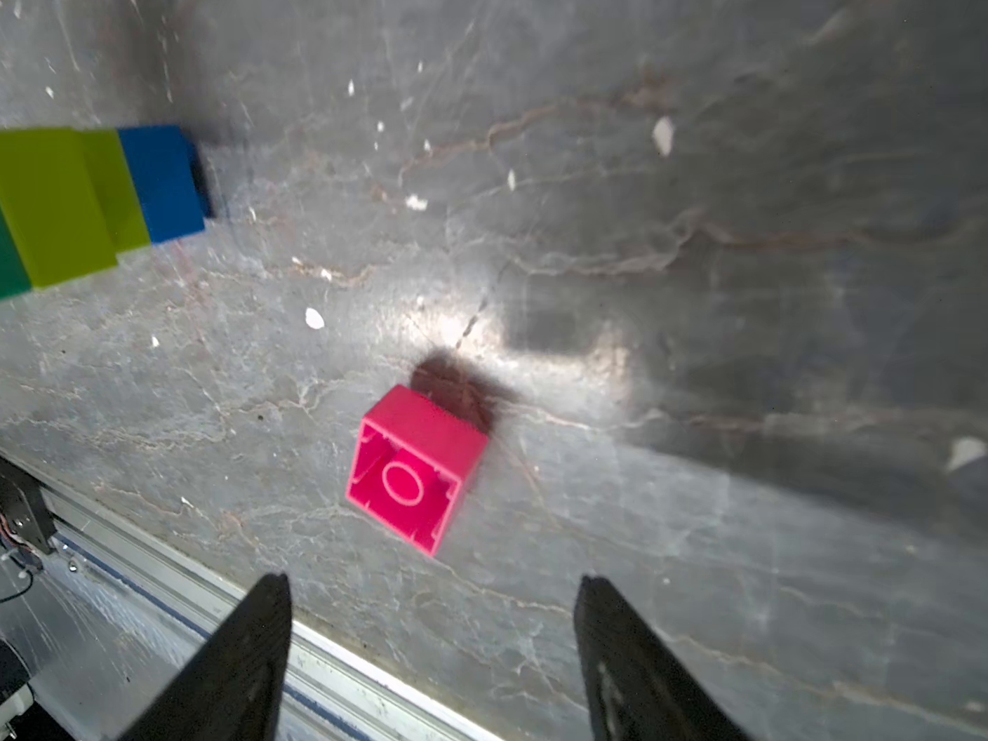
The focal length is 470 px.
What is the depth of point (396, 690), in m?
0.223
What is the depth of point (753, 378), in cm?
10.3
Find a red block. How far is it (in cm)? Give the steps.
Pixel: (419, 450)
Opposite edges: (382, 522), (438, 407)
Span in the image = √((438 - 382)² + (522 - 407)²) = 128 px
Physical span ≈ 3.6 cm
Depth = focal length × physical span / span in the image = 470 × 3.6 / 128 = 13.2 cm
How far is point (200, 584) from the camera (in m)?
0.287
